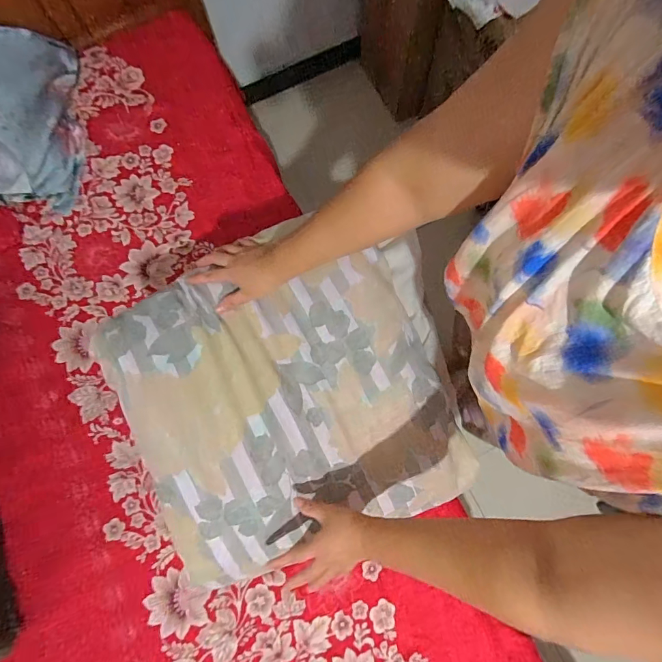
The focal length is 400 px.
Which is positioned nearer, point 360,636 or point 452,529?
point 452,529

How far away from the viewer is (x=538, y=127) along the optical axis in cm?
27.0

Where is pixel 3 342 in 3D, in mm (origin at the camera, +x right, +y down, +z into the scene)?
(-712, 25, 877)

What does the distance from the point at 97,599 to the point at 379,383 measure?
0.718 m

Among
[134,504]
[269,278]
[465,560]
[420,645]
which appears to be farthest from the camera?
[134,504]

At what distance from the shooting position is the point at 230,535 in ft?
1.905

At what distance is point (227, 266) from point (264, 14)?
3.458 ft

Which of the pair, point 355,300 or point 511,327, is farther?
point 355,300

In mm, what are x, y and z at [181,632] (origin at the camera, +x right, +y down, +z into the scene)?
(-287, 577, 773)

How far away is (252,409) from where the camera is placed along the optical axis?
0.593 metres

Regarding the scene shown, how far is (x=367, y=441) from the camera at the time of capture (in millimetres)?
621

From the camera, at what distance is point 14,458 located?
823 millimetres

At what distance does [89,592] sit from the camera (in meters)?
0.794

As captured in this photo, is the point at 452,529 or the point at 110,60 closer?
the point at 452,529

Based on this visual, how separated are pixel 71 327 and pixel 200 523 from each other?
23.53 inches

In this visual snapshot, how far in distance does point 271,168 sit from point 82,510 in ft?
2.823

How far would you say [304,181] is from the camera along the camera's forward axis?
1647 millimetres

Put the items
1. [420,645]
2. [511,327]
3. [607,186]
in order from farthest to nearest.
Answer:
1. [420,645]
2. [511,327]
3. [607,186]

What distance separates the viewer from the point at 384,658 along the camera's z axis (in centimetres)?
75.2

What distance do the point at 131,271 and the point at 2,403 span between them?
37.5 cm

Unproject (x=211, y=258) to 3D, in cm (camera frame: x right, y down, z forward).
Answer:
(-18.7, -11.2, 62.8)

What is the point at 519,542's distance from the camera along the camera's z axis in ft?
1.278

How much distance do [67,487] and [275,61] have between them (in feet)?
4.727
